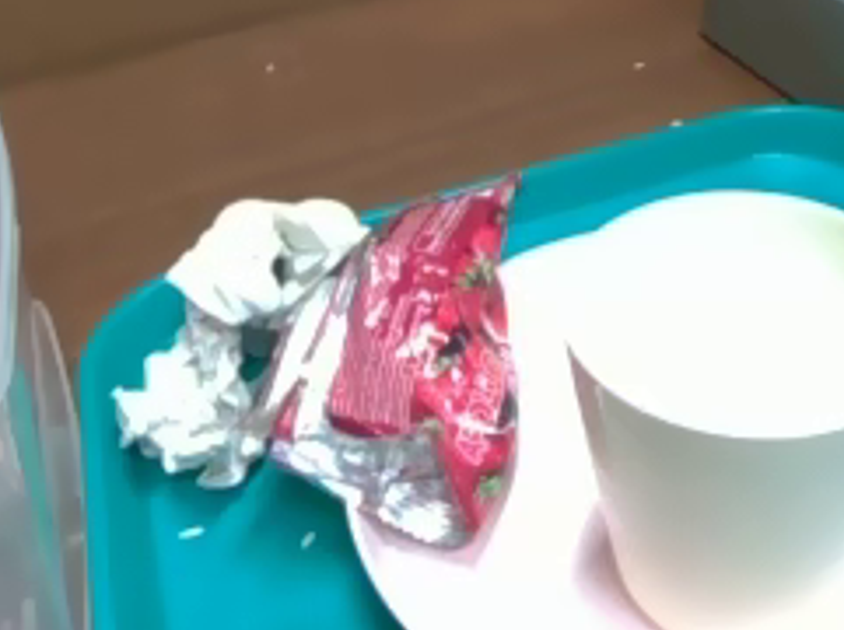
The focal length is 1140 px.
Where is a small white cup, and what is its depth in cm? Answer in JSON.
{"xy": [810, 302], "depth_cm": 25.4}
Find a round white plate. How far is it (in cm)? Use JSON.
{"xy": [513, 607], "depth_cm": 27.4}
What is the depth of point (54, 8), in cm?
59.2
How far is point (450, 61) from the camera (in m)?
0.557
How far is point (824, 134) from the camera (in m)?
0.433
